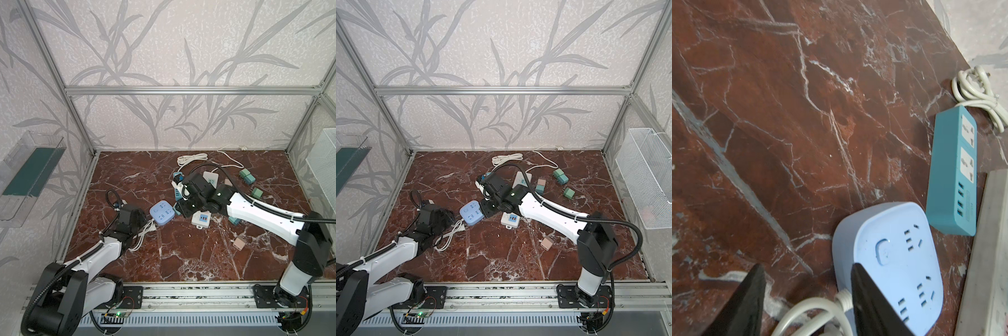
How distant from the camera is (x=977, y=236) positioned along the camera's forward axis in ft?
1.027

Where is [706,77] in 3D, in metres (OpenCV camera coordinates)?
(-0.092, -0.058, 0.116)

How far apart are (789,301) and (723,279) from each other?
4.9cm

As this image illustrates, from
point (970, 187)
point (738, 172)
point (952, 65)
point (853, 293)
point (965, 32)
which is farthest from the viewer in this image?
point (965, 32)

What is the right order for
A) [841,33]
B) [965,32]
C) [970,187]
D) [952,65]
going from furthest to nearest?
[965,32], [952,65], [970,187], [841,33]

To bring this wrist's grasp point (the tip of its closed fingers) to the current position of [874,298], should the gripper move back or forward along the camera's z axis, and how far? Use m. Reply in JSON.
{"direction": "back", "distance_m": 0.020}

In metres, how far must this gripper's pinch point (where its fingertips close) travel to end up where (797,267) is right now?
0.050

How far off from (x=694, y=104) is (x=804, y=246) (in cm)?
12.1

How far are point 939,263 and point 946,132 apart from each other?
0.512 feet

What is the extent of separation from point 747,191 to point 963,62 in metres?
0.477

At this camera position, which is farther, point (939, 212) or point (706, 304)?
point (939, 212)

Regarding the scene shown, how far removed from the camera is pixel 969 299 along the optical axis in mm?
260

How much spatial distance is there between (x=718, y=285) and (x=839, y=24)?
0.251 metres

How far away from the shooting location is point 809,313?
137 millimetres

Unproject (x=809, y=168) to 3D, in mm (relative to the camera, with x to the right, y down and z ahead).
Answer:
(-27, 1, 157)

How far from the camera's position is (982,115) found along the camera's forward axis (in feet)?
1.418

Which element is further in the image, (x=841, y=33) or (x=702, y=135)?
(x=841, y=33)

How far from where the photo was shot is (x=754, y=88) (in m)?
0.137

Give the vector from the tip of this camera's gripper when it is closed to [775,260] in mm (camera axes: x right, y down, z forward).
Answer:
(-29, 10, 34)

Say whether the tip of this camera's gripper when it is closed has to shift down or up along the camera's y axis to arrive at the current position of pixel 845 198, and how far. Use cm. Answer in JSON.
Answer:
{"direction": "up", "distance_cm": 2.4}

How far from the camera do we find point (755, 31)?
145mm

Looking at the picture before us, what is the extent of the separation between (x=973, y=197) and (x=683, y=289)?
0.991 feet

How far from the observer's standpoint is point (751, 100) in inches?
5.27

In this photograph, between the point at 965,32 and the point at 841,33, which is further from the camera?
the point at 965,32

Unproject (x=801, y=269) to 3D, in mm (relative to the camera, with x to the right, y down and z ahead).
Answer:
(-30, 71, 139)

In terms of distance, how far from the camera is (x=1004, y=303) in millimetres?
266

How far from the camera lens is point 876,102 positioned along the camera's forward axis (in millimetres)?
228
